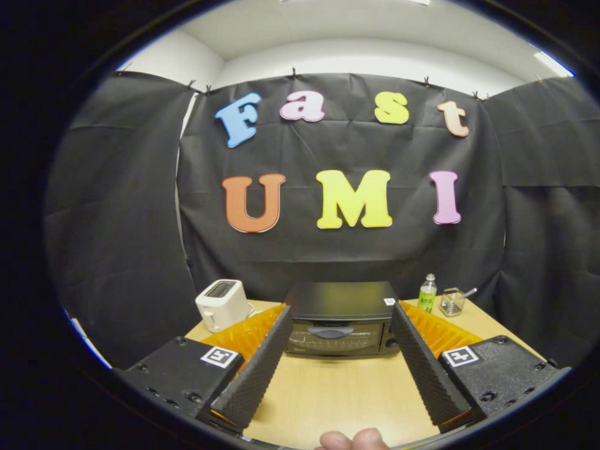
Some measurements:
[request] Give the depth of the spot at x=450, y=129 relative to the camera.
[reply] 71.9 centimetres.
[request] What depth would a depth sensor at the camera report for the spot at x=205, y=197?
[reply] 91.8 centimetres.
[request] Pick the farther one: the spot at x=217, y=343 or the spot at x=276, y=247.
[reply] The spot at x=276, y=247.
